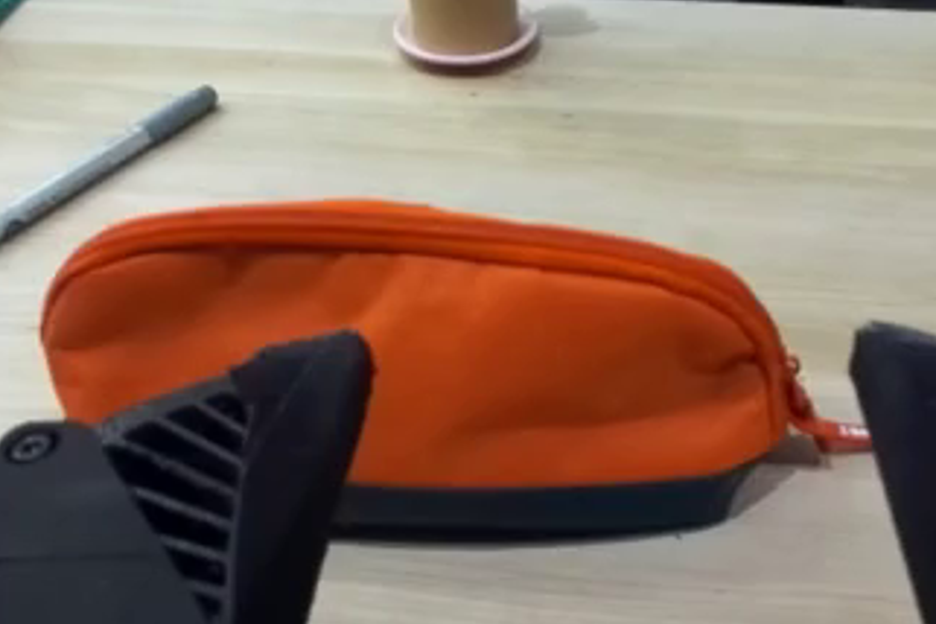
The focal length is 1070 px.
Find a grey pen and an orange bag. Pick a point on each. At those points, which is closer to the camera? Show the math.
Grey pen: at (193, 103), depth ~ 53.0 cm
Orange bag: at (587, 392), depth ~ 31.5 cm
Comparison: 31.5 < 53.0
Answer: orange bag
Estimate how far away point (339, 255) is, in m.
0.31
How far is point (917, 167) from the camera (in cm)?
50.8
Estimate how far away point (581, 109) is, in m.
0.55
